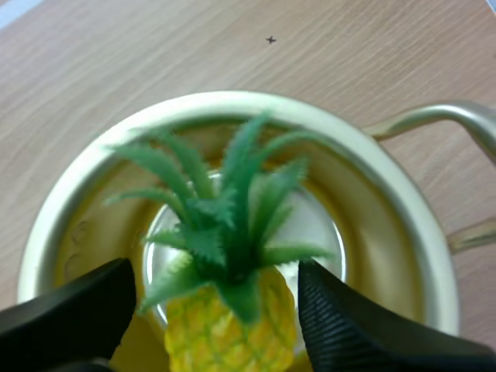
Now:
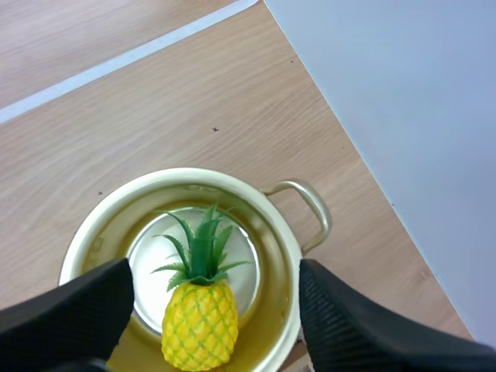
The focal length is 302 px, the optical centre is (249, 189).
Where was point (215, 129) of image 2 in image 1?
[270, 40]
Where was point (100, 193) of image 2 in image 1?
hidden
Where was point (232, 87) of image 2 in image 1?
out of view
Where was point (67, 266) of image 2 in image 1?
[27, 271]
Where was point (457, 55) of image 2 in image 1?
out of view
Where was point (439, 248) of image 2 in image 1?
out of view
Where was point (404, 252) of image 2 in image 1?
out of view
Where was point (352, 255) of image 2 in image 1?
out of view
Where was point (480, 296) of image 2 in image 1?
out of view
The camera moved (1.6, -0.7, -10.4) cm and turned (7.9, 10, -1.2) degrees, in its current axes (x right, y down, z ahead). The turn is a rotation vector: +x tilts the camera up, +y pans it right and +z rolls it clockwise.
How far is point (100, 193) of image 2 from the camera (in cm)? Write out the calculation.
Match in image 1: hidden, so can't triangulate
Depth ≈ 27.5 cm
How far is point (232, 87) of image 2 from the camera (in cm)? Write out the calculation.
Match in image 1: out of view, so can't triangulate
Depth ≈ 30.6 cm
